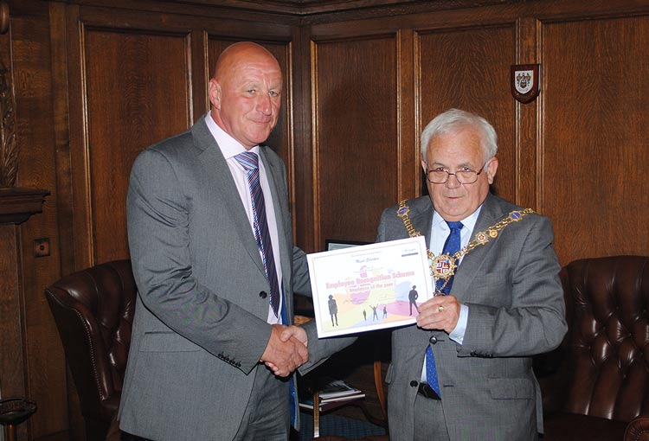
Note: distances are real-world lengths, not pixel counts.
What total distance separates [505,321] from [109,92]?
286 centimetres

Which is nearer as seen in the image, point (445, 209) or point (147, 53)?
point (445, 209)

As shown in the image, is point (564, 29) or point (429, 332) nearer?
point (429, 332)

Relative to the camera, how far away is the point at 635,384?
370cm

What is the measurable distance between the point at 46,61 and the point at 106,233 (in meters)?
0.98

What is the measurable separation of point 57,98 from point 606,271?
2.99 metres

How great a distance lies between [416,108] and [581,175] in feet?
3.56

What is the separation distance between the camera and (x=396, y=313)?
2348 millimetres

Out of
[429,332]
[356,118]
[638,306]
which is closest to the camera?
[429,332]

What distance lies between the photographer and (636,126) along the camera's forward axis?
13.1 feet

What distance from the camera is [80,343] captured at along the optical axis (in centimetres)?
383

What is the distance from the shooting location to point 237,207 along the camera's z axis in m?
2.53

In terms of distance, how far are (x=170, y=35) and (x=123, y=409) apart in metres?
2.61

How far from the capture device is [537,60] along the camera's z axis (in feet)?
13.9

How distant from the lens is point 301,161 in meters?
5.22

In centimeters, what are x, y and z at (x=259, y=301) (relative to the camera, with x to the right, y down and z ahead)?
(-22, 27, 252)

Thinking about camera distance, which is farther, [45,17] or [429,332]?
[45,17]

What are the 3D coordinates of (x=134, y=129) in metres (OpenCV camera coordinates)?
(-1.09, -0.52, 4.39)

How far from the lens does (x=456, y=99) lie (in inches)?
180

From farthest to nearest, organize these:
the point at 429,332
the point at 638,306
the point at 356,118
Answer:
the point at 356,118, the point at 638,306, the point at 429,332

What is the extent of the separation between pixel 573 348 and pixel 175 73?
2.72m

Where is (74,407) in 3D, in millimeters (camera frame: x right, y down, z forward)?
(-1378, 1034, 4227)

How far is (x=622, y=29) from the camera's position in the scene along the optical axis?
398 centimetres
